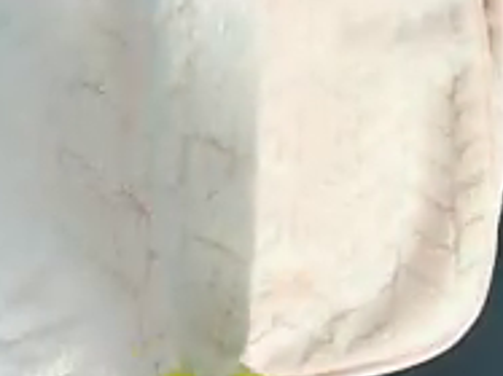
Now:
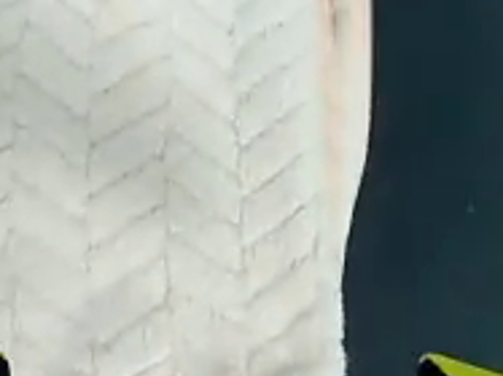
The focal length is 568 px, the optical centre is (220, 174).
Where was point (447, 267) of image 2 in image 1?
out of view
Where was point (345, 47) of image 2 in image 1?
[491, 58]
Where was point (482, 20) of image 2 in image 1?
out of view
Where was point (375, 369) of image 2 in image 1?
[502, 356]
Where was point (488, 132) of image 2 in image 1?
out of view
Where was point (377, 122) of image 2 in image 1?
out of view
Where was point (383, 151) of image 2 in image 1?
out of view
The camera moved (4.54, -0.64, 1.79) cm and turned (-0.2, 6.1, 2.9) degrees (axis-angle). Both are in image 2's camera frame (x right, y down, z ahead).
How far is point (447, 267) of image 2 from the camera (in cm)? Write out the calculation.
Same point in image 1: out of view, so can't triangulate
Depth by eye ~ 25.3 cm
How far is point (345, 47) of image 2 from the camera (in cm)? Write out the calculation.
Same point in image 1: (491, 58)
Lens distortion: too large to triangulate
Depth by eye ~ 24.1 cm
